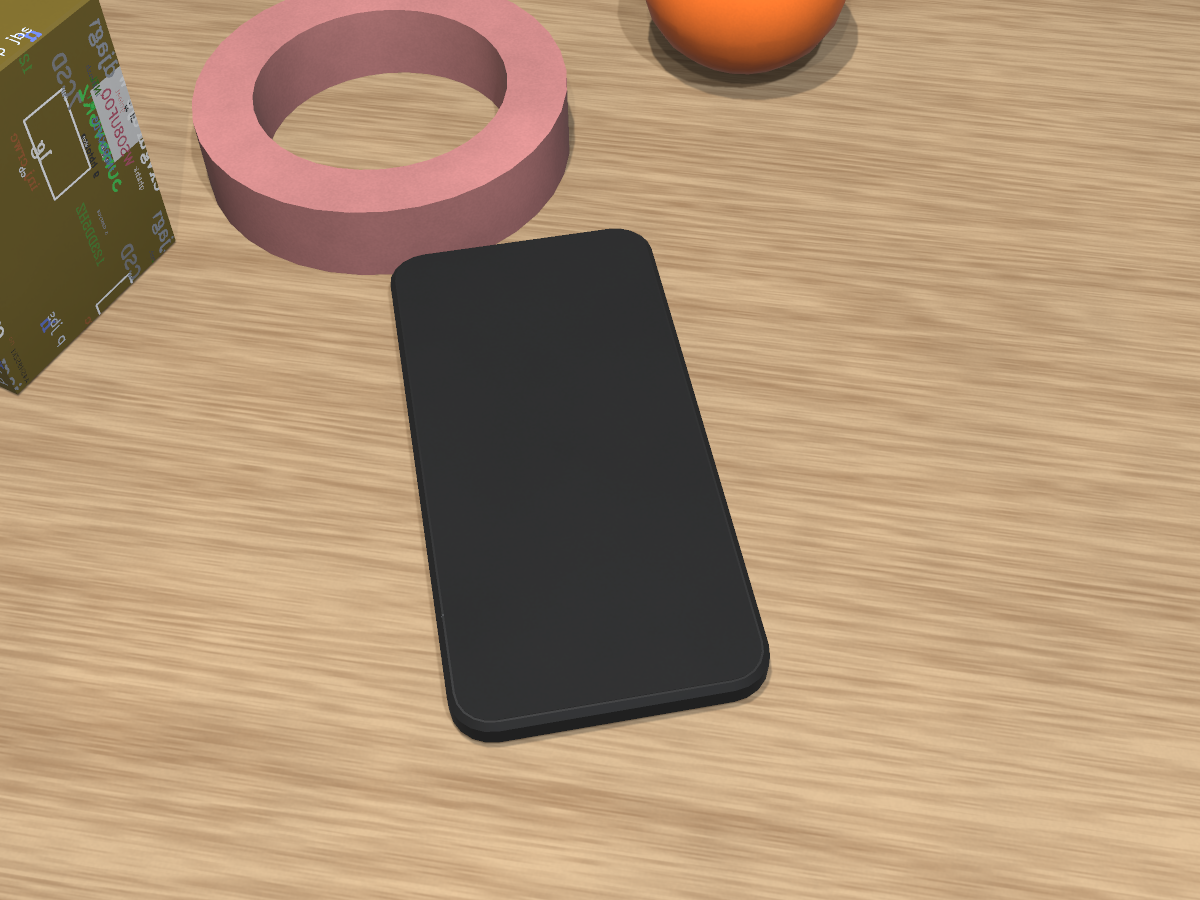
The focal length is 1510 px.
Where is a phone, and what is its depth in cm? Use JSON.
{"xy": [568, 491], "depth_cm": 37.5}
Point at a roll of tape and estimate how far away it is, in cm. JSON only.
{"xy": [389, 201], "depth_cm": 42.0}
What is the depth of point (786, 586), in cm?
36.6
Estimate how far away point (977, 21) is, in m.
0.507
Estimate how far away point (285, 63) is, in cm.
47.0
